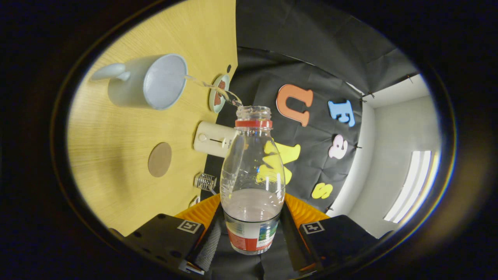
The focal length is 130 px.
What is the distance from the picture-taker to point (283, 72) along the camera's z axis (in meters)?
0.82

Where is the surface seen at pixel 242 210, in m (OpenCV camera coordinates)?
(-0.009, 0.062, 0.092)

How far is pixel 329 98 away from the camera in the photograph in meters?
0.93

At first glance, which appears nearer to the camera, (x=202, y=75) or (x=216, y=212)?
(x=216, y=212)

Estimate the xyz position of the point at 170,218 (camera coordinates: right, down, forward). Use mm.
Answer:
(-62, 63, 64)

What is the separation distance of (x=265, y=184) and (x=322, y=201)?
1392 mm

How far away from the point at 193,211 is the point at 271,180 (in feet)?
0.25

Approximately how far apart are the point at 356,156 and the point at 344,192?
563 mm

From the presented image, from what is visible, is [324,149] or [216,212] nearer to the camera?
[216,212]

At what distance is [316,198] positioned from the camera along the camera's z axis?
105.2 cm

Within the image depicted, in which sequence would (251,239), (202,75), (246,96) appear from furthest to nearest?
(246,96) → (202,75) → (251,239)

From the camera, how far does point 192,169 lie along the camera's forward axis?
1.659 feet

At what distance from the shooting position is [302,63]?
83.0cm

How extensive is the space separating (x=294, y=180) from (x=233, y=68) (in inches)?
41.04

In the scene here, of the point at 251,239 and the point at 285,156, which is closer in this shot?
the point at 251,239

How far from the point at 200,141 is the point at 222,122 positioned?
0.38 metres

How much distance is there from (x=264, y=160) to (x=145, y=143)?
0.23 metres

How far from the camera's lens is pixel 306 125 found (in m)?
0.91

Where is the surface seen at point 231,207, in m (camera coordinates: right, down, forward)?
(-0.018, 0.062, 0.096)

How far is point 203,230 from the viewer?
0.211ft

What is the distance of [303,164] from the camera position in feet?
3.13

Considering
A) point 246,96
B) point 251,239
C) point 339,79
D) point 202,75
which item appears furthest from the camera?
point 339,79

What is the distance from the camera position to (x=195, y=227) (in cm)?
6.2
